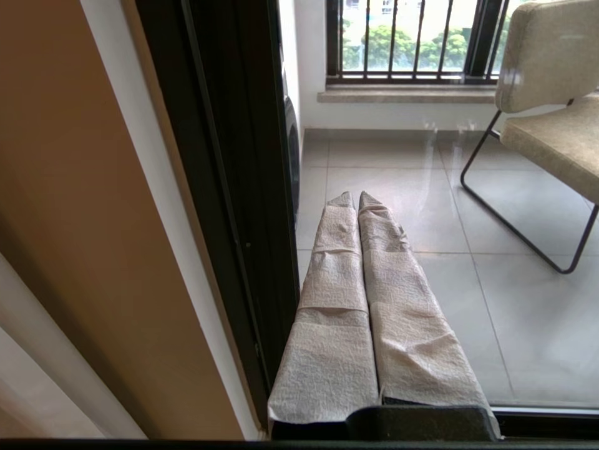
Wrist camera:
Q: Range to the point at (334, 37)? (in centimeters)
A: about 181.9 cm
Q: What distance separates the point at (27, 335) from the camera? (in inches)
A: about 18.7 in
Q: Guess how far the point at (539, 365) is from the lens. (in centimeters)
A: about 115.1 cm
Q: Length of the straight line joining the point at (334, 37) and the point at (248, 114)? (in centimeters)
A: about 151.2 cm
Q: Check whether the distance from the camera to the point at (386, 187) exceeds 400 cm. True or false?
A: false
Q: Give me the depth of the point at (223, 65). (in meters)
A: about 0.458 m
